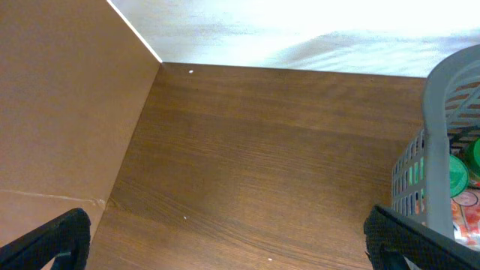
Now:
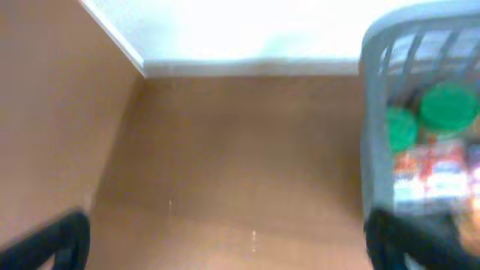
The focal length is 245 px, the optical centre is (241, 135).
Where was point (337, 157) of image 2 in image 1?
[364, 185]
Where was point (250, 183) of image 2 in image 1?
[269, 203]
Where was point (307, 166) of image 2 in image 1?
[331, 191]
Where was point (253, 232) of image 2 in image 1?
[270, 258]
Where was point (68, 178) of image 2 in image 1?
[82, 183]
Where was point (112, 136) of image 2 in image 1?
[127, 139]
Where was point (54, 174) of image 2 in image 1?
[68, 180]
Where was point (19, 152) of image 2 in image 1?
[34, 160]
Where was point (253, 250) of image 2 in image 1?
out of view
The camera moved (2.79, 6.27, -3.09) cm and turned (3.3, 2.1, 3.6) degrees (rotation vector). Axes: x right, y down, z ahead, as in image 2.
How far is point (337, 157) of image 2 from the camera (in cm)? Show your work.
Same point in image 1: (364, 185)
Lens distortion: small
Corrected for the turn = (364, 185) rotated by (-3.3, -2.1, -3.6) degrees = (358, 191)
Disparity in y = 191 − 157 = 34 px
Pixels from centre = 191 − 135 = 56 px
Depth = (focal length × move down − pixels from centre × move ahead) ÷ disparity = (245 × 6.27 − 56 × (-3.09)) ÷ 34 = (1536.15 − (-173.04)) ÷ 34 = 1709.19 ÷ 34 = 50.3 cm
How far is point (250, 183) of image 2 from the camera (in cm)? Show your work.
Same point in image 1: (269, 203)
Lens distortion: small
Corrected for the turn = (269, 203) rotated by (-3.3, -2.1, -3.6) degrees = (265, 217)
Disparity in y = 217 − 183 = 34 px
Pixels from centre = 217 − 135 = 82 px
Depth = (focal length × move down − pixels from centre × move ahead) ÷ disparity = (245 × 6.27 − 82 × (-3.09)) ÷ 34 = (1536.15 − (-253.38)) ÷ 34 = 1789.53 ÷ 34 = 52.6 cm
